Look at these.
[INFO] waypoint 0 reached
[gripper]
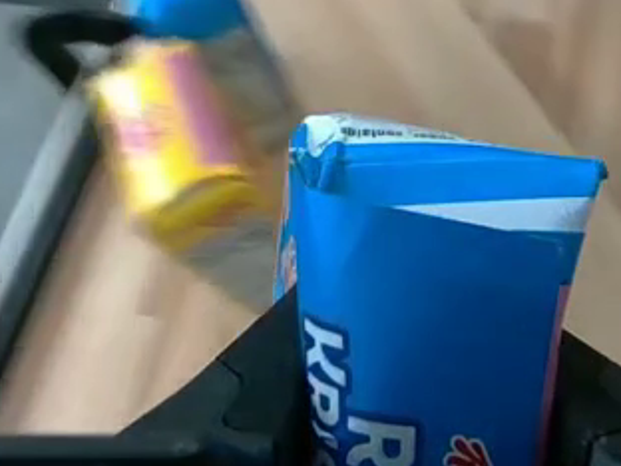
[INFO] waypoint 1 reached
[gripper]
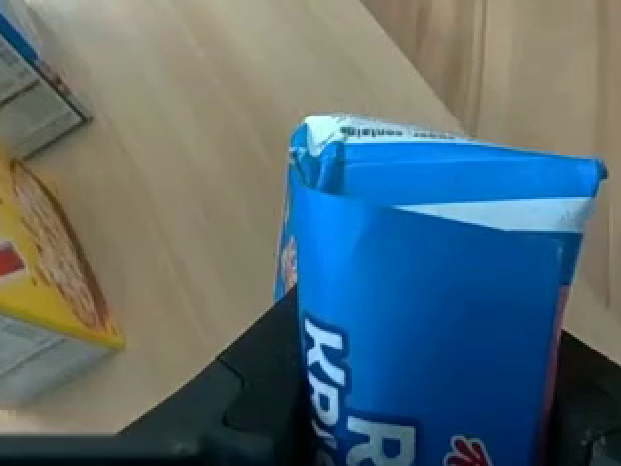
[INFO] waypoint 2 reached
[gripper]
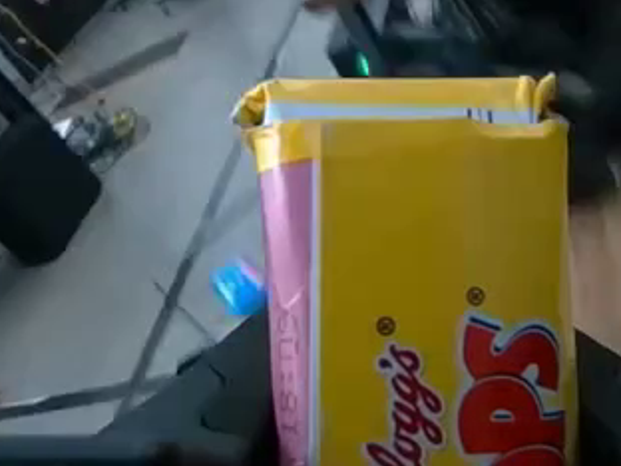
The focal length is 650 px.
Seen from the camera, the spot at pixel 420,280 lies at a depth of 0.066 meters.
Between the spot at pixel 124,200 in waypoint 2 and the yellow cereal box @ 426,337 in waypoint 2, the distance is 3.447 meters.
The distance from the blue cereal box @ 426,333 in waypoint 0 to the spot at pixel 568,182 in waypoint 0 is 0.021 meters.
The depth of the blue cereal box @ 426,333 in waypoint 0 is 0.065 meters.
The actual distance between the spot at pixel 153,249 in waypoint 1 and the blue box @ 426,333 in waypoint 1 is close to 0.170 meters.
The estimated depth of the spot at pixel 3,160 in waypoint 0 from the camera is 1.500 meters.
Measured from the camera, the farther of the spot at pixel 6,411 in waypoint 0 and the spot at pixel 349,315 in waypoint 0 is the spot at pixel 6,411 in waypoint 0.
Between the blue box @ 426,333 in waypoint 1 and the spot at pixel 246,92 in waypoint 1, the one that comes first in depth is the blue box @ 426,333 in waypoint 1.
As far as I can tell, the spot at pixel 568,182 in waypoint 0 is 0.062 meters from the camera.
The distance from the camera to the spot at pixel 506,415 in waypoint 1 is 0.065 meters.
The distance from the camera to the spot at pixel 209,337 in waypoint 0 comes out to 0.372 meters.
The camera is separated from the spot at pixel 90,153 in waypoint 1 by 0.235 meters.
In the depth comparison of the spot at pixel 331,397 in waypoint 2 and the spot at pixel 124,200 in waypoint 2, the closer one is the spot at pixel 331,397 in waypoint 2.
